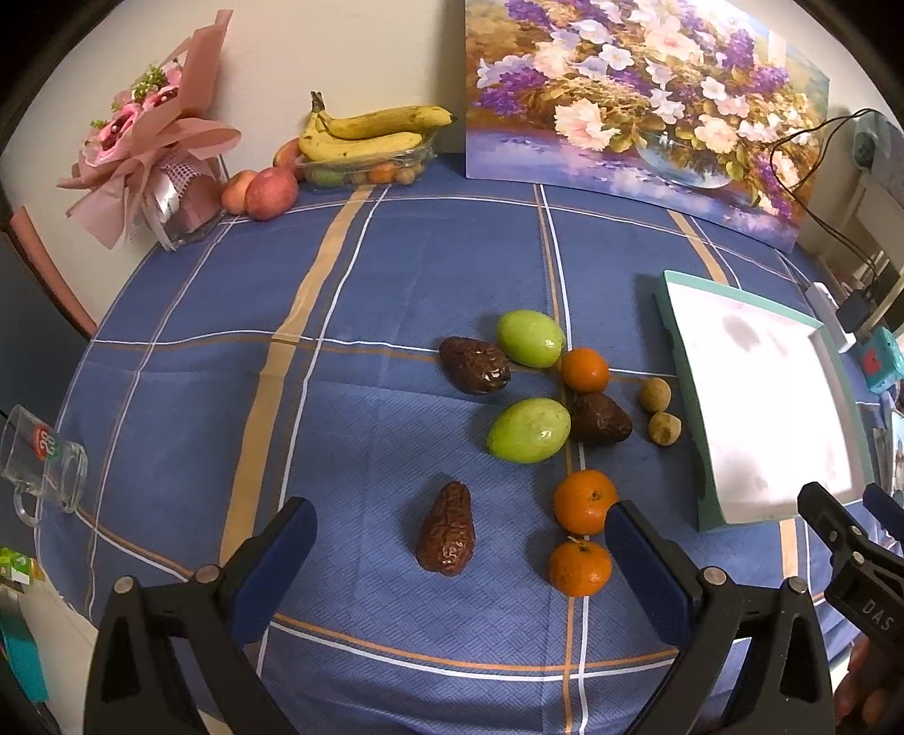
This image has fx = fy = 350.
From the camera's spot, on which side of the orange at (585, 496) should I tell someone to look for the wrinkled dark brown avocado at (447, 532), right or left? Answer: left
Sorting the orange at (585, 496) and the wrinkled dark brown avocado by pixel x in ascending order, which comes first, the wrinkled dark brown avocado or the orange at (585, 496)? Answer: the wrinkled dark brown avocado
